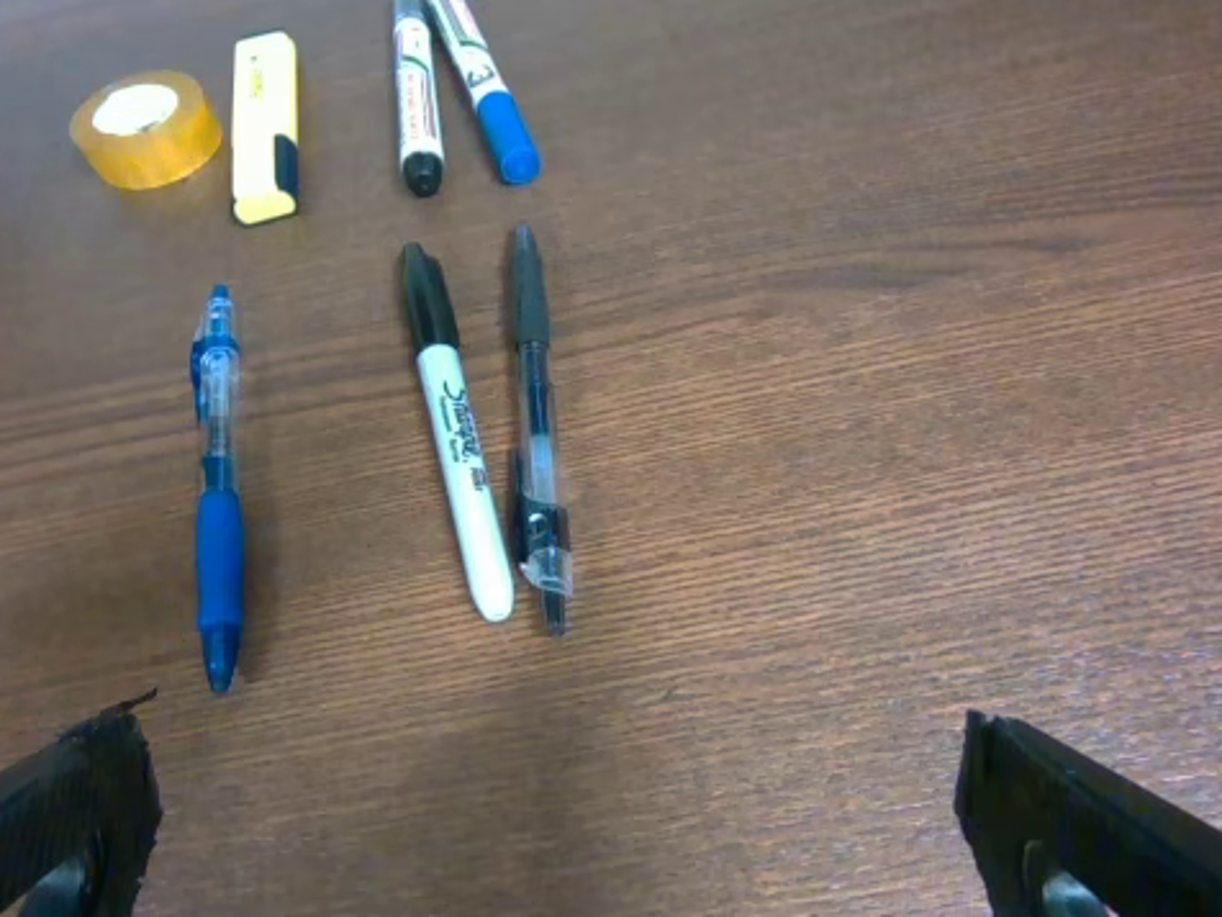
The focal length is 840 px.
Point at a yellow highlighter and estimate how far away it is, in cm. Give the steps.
Position in the image: (268, 55)
Edges: (232, 128), (296, 128)
Size in the image = 296 - 232 = 64 px
Actual size ≈ 2.5 cm
Distance from the camera = focal length · actual size / size in the image = 840 · 2.5 / 64 = 32.8 cm
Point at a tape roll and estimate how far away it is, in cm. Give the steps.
Position in the image: (147, 134)
Edges: (89, 160), (206, 101)
Size in the image = √((206 - 89)² + (160 - 101)²) = 131 px
Actual size ≈ 5.2 cm
Distance from the camera = focal length · actual size / size in the image = 840 · 5.2 / 131 = 33.3 cm
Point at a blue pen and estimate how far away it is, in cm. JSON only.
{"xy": [216, 353], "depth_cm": 26.4}
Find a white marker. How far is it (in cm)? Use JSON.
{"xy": [432, 322], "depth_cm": 25.6}
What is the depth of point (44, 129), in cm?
37.3
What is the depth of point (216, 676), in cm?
20.4
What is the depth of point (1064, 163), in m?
0.268
